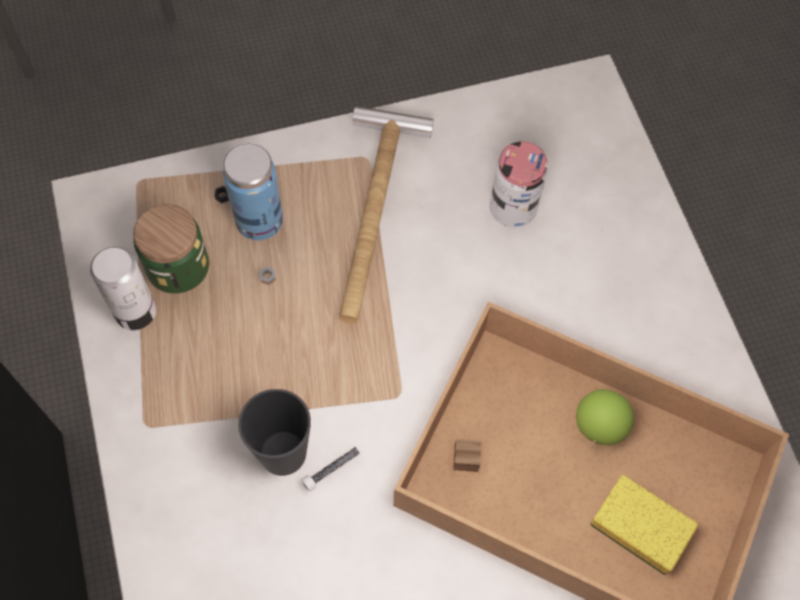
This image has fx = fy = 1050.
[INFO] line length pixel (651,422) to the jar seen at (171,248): 0.62 meters
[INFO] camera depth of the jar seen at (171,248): 1.28 meters
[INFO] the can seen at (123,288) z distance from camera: 1.23 meters
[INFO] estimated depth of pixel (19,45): 2.53 meters
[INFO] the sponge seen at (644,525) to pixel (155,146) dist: 1.72 meters
